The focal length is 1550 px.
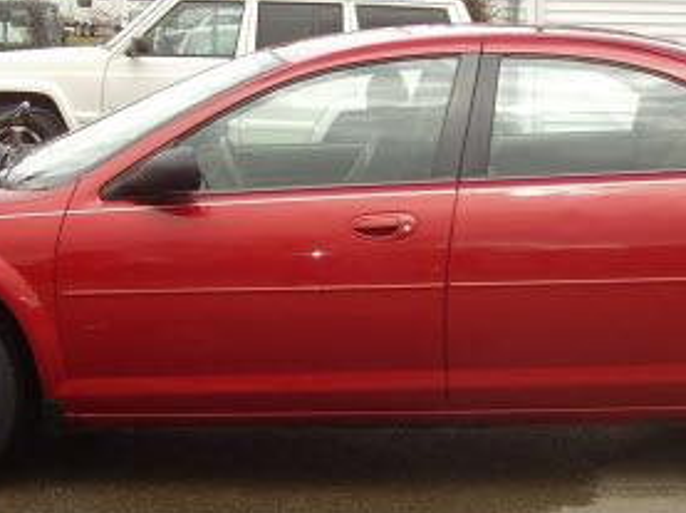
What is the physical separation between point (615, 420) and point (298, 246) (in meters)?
1.27

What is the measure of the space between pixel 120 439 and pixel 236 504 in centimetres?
97

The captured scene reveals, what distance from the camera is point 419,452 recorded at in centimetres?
599

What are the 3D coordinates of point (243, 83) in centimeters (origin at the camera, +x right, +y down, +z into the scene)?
(-34, -60, 538)

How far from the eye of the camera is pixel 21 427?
17.5 ft

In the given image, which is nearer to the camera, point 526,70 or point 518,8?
point 526,70

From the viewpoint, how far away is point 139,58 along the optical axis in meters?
12.9

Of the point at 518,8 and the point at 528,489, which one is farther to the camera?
the point at 518,8

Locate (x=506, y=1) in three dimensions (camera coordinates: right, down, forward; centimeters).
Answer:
(202, -315, 1906)

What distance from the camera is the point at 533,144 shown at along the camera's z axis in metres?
5.27

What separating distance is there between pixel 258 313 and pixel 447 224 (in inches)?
27.1

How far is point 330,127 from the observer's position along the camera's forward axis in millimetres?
5310

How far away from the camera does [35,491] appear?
5432 millimetres

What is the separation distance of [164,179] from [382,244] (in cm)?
74

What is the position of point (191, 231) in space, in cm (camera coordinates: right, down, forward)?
(-50, -8, 513)

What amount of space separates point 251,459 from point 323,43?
5.18 ft

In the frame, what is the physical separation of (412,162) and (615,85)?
770 millimetres

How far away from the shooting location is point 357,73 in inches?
211

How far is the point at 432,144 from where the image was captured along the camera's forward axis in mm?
5261

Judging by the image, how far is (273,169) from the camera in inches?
208

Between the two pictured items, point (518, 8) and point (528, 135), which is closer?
point (528, 135)
